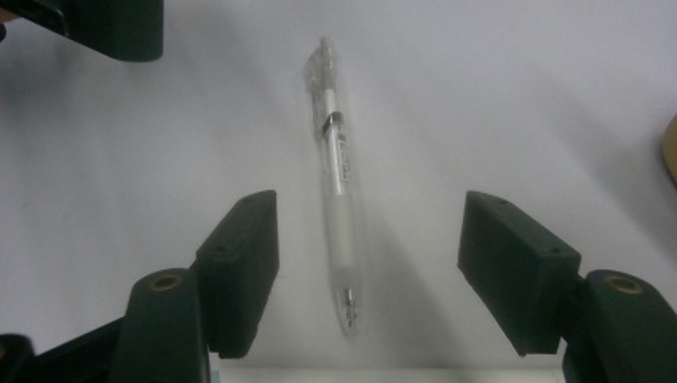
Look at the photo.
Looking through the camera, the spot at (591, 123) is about 0.16 m away.
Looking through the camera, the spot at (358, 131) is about 0.17 m away.
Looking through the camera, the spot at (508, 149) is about 0.16 m away.
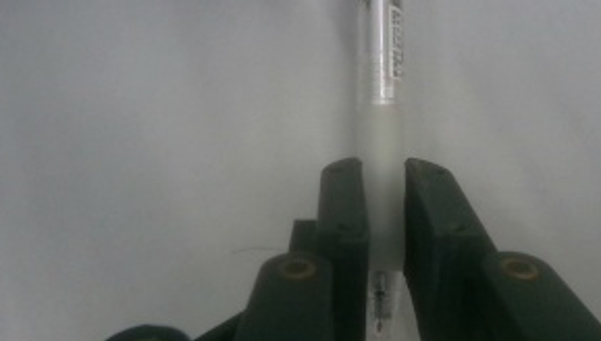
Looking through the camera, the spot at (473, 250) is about 0.07 m away.
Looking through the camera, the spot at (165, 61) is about 0.14 m away.
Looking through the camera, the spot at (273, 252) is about 0.12 m away.
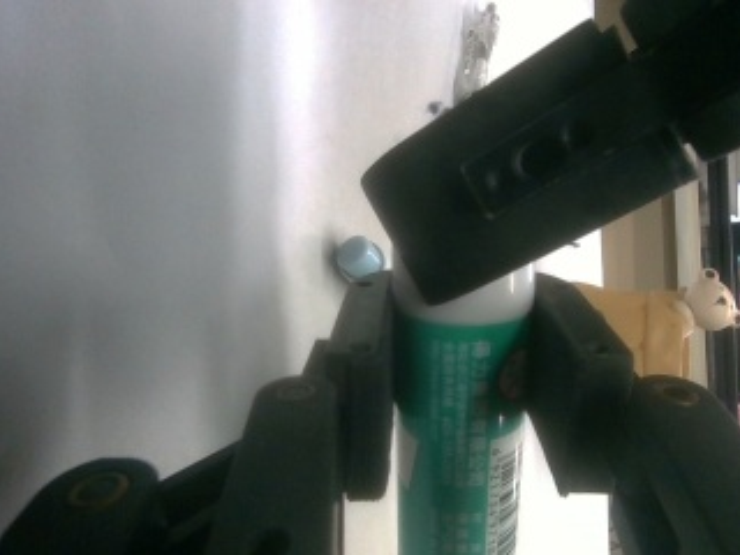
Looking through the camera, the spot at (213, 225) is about 0.11 m away.
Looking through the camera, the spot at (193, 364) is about 0.10 m away.
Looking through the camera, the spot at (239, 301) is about 0.11 m away.
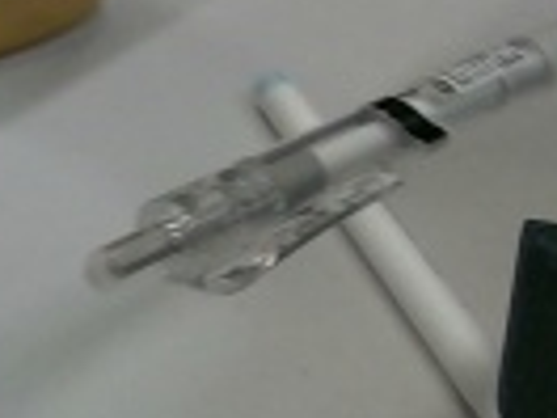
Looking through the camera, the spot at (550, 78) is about 0.17 m away.
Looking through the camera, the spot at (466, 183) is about 0.28 m away.
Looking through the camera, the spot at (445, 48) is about 0.33 m away.
